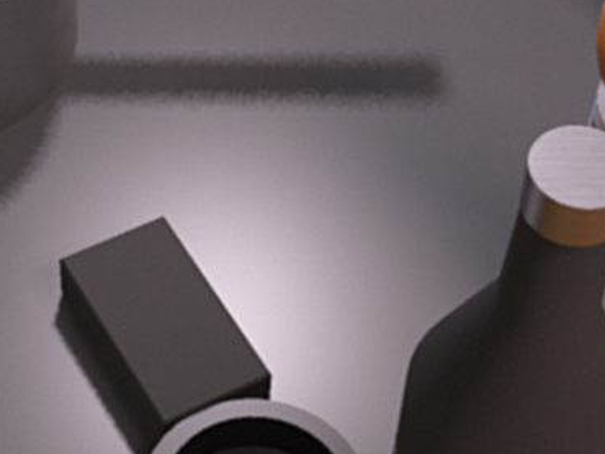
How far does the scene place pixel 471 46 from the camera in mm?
989

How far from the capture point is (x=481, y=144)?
37.36 inches

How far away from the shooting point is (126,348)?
0.833 metres

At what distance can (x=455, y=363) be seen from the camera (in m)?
0.612

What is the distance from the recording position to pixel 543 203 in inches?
21.44

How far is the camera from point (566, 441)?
607 millimetres
